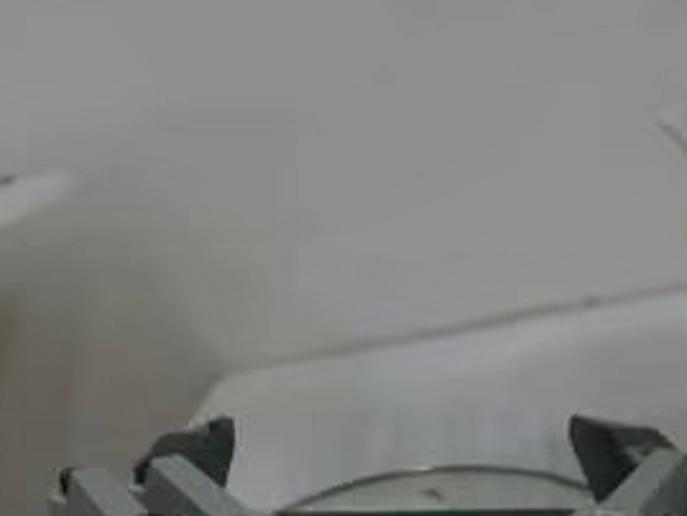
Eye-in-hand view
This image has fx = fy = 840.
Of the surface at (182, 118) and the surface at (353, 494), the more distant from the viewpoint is the surface at (182, 118).
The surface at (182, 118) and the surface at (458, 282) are 10.6 inches apart.
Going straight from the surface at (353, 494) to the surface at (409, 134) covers 12.0 inches.
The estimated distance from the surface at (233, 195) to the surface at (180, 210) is 2.0 inches.
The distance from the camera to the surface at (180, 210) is 28.7 inches.
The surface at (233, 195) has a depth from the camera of 28.2 inches.
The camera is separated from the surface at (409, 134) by 26.7 inches.
